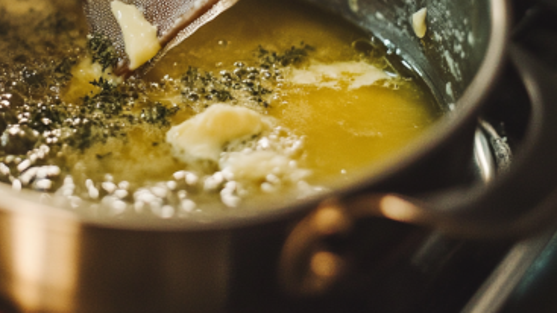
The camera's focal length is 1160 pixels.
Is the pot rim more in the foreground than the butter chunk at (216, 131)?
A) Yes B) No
A)
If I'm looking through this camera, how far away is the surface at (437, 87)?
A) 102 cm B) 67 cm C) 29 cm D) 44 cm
D)
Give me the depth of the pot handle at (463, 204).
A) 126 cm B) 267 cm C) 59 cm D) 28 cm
D)
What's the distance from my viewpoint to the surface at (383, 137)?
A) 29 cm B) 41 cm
B)
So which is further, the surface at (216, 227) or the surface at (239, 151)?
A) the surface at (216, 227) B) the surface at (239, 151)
B)
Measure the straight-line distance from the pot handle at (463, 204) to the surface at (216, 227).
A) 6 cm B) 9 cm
A)
